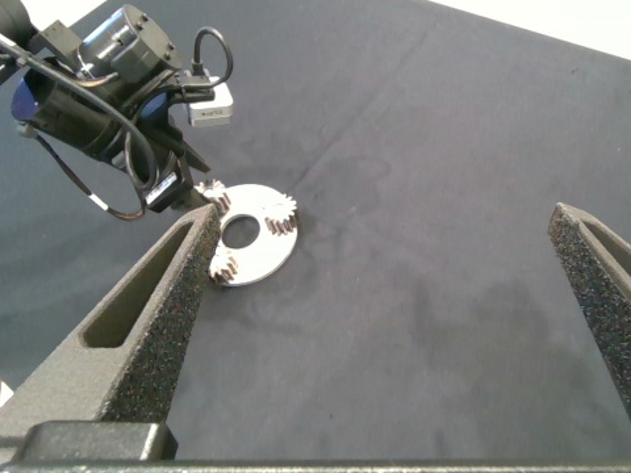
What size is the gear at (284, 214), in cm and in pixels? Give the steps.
True size ≈ 3.7 cm
Opposite edges: (266, 217), (297, 212)
Size in pixels = sqrt((297 - 266)^2 + (217 - 212)^2) = 31 px
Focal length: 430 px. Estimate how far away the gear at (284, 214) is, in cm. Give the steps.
Distance = focal length * true size / size in pixels = 430 * 3.7 / 31 = 51.3 cm
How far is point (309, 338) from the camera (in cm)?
45.2
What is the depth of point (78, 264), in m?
0.527
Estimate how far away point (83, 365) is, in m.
0.073
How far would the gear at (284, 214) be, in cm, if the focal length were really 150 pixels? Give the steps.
Distance = focal length * true size / size in pixels = 150 * 3.7 / 31 = 17.9 cm
